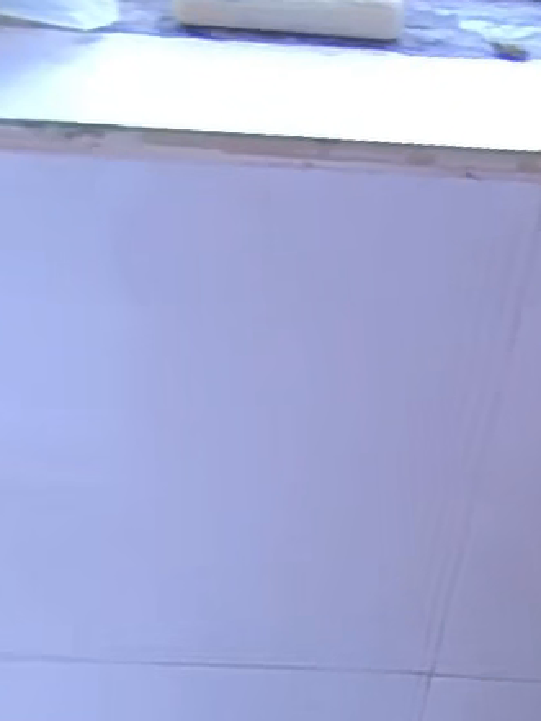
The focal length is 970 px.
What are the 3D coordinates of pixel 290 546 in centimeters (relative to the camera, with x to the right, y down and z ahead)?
(2.9, 26.7, 141.5)

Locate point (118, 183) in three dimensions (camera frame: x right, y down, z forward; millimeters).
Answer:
(-212, -247, 1370)

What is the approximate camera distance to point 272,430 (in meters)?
1.444

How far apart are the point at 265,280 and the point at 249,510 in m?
0.339

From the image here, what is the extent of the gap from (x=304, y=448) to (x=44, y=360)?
1.284 ft

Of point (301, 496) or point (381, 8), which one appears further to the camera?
point (301, 496)

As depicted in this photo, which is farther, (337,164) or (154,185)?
(154,185)

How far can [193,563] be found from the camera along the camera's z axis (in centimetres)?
144.5

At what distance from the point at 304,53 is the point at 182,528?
115.3 centimetres

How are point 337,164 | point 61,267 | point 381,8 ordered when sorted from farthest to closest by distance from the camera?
point 61,267 > point 381,8 > point 337,164

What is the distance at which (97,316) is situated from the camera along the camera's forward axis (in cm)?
139.1

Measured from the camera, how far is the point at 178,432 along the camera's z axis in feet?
4.773

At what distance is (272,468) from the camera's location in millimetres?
1455

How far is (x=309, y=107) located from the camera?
0.325 m

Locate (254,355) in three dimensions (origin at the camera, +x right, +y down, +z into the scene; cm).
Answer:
(-2.4, -0.8, 145.0)

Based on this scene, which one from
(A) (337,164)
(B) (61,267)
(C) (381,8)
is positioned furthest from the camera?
(B) (61,267)

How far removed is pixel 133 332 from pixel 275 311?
8.18 inches

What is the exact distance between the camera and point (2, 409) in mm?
1360

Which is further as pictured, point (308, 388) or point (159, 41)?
point (308, 388)

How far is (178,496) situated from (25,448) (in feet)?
0.752

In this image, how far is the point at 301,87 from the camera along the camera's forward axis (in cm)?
33.8

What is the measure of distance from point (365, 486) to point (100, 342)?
0.429 m

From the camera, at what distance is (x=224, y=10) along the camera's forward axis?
366 mm
